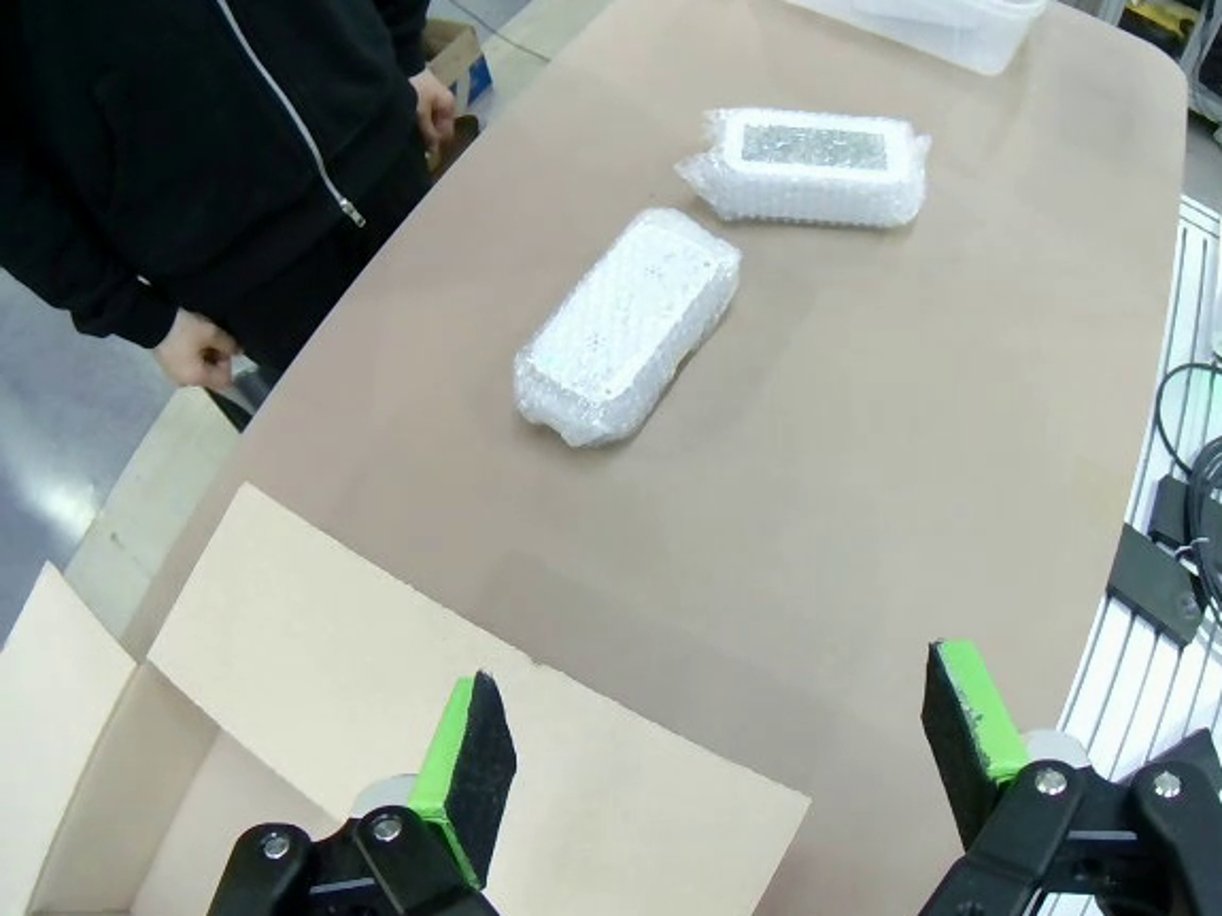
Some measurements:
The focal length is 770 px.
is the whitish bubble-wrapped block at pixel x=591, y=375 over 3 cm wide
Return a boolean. True
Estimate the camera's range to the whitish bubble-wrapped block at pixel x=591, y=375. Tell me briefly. 46.8 cm from the camera.
